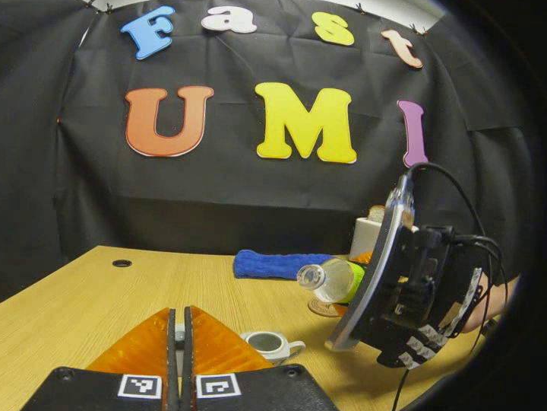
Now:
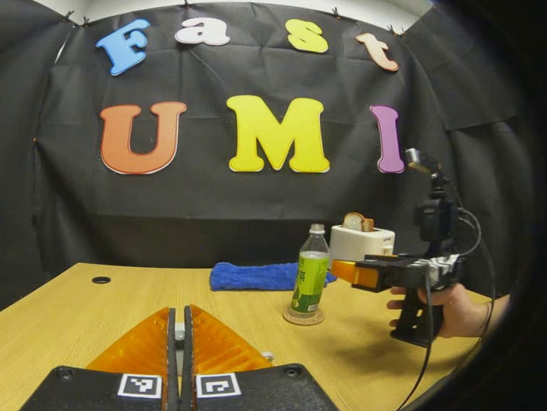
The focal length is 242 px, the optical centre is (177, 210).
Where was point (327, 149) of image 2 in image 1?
[354, 140]
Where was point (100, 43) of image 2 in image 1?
[125, 28]
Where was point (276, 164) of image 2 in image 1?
[304, 152]
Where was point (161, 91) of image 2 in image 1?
[188, 76]
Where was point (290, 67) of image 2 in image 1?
[318, 57]
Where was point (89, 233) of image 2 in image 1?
[111, 215]
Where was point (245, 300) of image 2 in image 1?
[269, 288]
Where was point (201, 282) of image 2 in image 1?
[225, 269]
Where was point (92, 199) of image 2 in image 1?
[115, 181]
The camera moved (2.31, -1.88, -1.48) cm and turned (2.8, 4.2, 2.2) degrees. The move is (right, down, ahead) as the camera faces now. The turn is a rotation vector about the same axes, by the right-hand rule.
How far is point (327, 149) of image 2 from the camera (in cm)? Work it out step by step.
Same point in image 1: (354, 140)
Lens distortion: too large to triangulate
Depth by eye ≈ 70.9 cm
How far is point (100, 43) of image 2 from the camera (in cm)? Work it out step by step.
Same point in image 1: (125, 28)
Lens distortion: too large to triangulate
Depth by eye ≈ 85.9 cm
